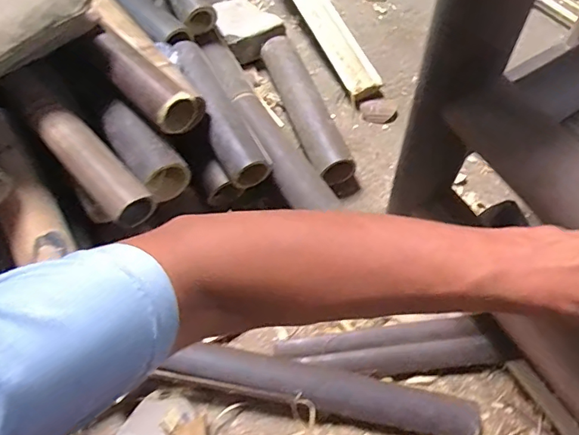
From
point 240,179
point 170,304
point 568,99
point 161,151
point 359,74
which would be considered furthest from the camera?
point 359,74

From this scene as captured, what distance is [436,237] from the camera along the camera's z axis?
29.5 centimetres

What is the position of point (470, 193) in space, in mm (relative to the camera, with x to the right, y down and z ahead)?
(294, -41, 747)

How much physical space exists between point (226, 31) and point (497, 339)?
0.661 metres

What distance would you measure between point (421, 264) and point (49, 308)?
20.0cm

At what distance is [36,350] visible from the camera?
0.206m

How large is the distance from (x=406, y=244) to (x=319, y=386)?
1.239 feet

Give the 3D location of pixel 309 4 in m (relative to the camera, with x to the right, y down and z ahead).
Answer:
(0.040, -0.421, 0.898)

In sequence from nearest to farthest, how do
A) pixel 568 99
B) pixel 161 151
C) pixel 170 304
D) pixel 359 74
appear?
pixel 170 304 → pixel 568 99 → pixel 161 151 → pixel 359 74

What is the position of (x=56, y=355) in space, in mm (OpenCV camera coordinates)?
(-98, 58, 209)

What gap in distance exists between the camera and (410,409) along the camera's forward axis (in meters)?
0.602

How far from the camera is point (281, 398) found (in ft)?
1.993

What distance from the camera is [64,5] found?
1.808ft

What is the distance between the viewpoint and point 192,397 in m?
0.636

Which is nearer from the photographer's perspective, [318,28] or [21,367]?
[21,367]

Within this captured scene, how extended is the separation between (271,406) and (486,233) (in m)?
0.425

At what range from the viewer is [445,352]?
625 millimetres

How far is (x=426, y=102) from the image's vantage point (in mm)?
456

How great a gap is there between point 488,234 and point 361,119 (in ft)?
1.792

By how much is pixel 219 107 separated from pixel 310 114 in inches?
6.11

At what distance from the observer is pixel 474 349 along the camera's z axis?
2.043ft

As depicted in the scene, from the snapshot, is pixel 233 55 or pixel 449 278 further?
pixel 233 55

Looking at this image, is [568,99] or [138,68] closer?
[568,99]
